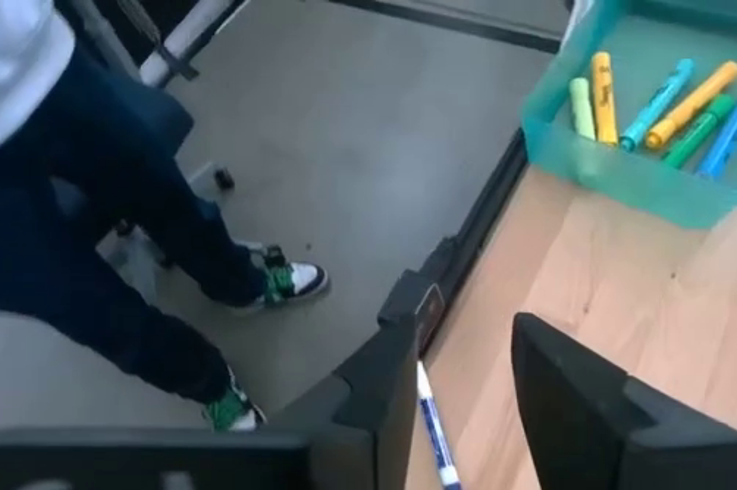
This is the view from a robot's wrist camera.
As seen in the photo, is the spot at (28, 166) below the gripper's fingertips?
no
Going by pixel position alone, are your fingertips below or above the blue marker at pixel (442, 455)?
above
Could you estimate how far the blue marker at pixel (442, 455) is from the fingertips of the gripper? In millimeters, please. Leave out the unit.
250
